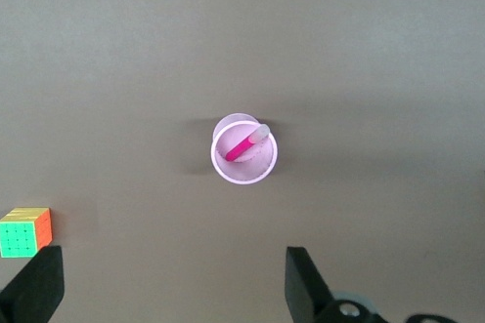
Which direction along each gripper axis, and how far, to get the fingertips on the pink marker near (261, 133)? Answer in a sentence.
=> To touch the pink marker near (261, 133), the robot must shift its gripper 3.7 inches to the right, 1.0 inches up and 13.6 inches forward.
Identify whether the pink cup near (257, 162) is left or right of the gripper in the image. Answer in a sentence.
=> To line up with the pink cup near (257, 162), the gripper must shift right.
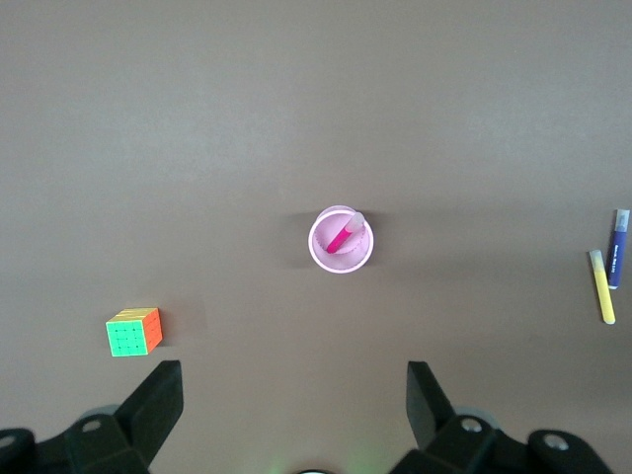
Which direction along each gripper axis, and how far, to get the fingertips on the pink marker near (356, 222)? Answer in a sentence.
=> To touch the pink marker near (356, 222), the robot must shift its gripper 2.5 inches to the right, 2.2 inches up and 15.5 inches forward.
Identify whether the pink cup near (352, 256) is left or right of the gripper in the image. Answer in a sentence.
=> To line up with the pink cup near (352, 256), the gripper must shift right.
